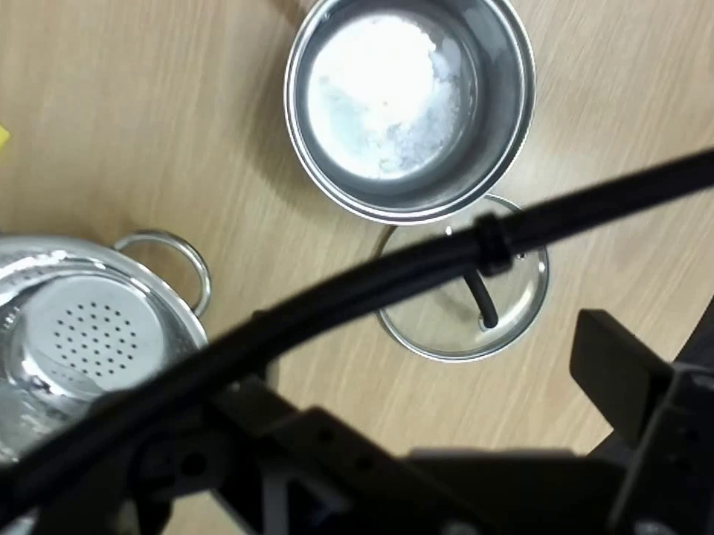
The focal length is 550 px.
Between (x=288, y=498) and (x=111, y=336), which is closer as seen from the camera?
(x=288, y=498)

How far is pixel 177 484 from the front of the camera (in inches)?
4.38

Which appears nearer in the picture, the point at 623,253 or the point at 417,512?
the point at 417,512

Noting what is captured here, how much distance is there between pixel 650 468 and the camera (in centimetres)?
8.8

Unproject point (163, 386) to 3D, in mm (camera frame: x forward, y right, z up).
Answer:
(104, -38, -23)

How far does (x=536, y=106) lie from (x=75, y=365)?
474mm

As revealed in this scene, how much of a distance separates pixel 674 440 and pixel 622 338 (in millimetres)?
50

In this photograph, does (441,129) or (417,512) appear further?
(441,129)

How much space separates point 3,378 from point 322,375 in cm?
28.1

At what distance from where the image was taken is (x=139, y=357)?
19.25 inches

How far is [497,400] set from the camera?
22.69 inches

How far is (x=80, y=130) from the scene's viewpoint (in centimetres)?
43.9

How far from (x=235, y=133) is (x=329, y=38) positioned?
4.33 inches

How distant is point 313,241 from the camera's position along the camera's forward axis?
499mm

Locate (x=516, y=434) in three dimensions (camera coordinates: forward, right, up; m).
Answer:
(0.591, 0.168, -0.177)

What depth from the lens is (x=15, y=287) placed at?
1.347 feet

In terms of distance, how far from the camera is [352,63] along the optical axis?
0.46 meters

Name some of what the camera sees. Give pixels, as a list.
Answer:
- black cable [355, 290]
- steel pot [297, 89]
- glass lid [448, 328]
